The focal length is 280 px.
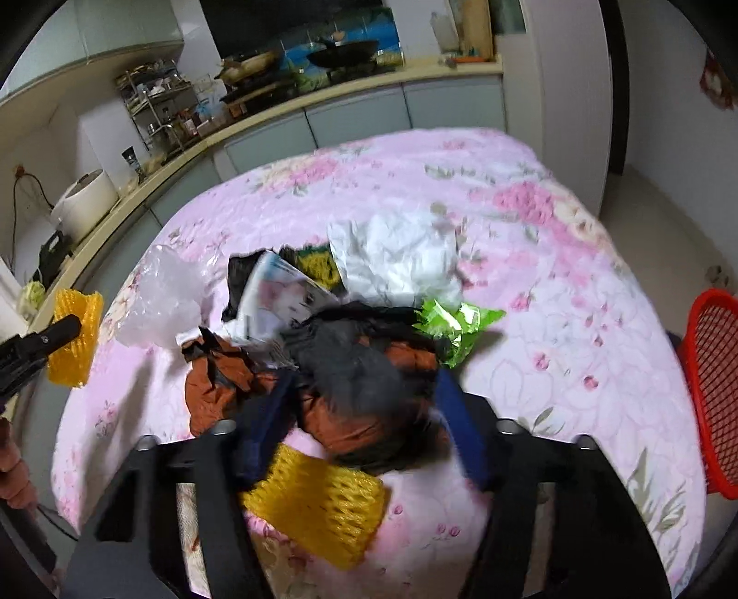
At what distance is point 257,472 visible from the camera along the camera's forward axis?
0.197 ft

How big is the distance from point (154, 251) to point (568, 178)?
1112 millimetres

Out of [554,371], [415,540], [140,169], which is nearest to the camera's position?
[415,540]

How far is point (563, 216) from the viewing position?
198 mm

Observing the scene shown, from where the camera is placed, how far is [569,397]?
111 millimetres

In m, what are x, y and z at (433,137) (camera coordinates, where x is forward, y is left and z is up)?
(0.387, -0.107, 0.263)

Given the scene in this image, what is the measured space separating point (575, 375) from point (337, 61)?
1.289m

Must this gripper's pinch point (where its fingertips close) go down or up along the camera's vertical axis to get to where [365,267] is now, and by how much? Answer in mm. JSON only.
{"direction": "up", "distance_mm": 57}

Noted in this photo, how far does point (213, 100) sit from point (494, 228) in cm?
168.0

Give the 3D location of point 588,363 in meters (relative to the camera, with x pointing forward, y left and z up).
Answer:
(0.117, -0.121, -0.033)

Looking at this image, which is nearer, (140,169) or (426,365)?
(426,365)

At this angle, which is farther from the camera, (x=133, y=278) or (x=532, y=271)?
(x=133, y=278)

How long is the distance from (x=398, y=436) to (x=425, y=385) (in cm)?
2.3

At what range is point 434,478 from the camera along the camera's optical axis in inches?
4.33

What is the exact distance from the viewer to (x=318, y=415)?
0.103 m

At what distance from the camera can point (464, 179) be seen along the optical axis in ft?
0.891

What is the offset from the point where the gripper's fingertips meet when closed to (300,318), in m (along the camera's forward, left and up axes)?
(0.022, 0.037, 0.028)

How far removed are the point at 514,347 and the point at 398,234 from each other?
0.102 metres

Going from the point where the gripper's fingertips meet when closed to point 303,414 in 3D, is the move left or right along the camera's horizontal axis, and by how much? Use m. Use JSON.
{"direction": "left", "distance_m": 0.026}

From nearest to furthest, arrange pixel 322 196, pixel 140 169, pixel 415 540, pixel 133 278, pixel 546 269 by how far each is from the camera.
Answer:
pixel 415 540
pixel 546 269
pixel 322 196
pixel 133 278
pixel 140 169

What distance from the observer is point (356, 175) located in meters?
0.336

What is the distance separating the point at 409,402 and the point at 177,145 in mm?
1454

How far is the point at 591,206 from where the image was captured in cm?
80.0

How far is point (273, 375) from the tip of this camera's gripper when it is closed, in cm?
5.3

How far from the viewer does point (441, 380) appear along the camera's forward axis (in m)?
0.103

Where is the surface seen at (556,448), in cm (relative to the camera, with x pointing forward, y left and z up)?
(6.2, -5.6, -4.3)
